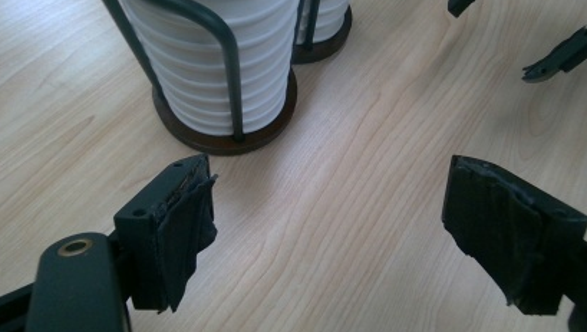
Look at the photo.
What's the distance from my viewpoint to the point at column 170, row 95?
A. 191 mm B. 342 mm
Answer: A.
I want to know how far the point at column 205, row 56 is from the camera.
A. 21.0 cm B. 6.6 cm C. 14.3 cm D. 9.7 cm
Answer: C.
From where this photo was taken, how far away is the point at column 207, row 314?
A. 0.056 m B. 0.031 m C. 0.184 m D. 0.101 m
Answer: C.
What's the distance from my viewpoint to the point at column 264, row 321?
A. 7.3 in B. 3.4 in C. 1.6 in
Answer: A.
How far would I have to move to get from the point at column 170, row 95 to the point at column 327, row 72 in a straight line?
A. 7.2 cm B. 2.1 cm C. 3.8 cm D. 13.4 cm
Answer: D.
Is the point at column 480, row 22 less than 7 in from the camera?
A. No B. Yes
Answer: A.
